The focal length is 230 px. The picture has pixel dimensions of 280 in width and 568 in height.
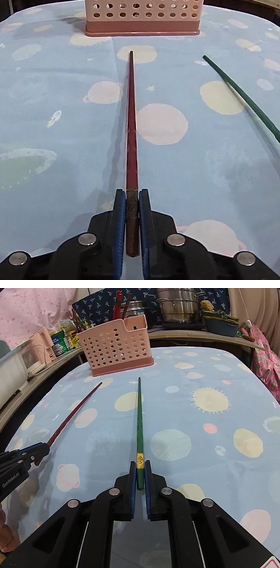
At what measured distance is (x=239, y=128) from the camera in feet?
0.668

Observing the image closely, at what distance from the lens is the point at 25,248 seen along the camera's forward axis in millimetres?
122

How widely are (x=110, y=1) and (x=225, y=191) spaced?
0.931 ft

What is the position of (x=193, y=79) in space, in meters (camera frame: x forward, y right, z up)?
(0.248, 0.062, 0.068)

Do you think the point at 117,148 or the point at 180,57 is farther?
the point at 180,57

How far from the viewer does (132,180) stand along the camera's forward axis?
0.462ft

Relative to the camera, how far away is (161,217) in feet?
0.318

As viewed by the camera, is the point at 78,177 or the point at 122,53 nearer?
the point at 78,177

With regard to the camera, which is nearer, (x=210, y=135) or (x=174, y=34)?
(x=210, y=135)

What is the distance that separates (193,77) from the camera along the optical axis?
0.252 metres

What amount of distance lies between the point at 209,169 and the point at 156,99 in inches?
3.51

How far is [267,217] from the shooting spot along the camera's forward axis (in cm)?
14.7

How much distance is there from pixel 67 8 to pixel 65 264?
1.598ft

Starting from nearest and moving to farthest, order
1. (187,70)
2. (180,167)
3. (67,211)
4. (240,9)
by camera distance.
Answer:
1. (67,211)
2. (180,167)
3. (187,70)
4. (240,9)

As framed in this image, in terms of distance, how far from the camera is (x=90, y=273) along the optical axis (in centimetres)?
6.4

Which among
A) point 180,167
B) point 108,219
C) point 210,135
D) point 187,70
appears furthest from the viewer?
point 187,70

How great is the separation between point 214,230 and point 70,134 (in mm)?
137

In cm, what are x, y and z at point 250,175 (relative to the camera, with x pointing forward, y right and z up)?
(17.1, 9.2, -2.9)

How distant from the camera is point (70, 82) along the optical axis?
0.761 feet

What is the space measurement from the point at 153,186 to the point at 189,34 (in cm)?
27.3

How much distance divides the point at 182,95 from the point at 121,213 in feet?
0.526

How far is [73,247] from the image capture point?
0.070 m

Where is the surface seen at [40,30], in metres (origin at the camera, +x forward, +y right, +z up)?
(0.326, -0.167, 0.187)
